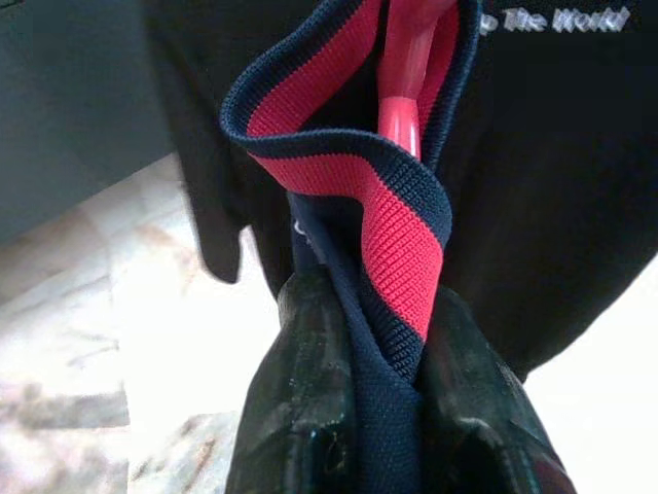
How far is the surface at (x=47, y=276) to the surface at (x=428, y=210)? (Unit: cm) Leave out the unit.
99.8
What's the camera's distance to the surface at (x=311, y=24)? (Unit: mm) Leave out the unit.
68
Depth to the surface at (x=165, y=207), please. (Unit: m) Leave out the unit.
0.958
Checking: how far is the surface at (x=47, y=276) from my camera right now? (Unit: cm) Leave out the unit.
85.5
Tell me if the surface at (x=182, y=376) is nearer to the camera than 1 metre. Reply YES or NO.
YES
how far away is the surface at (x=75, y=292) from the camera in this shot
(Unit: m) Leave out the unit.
0.830
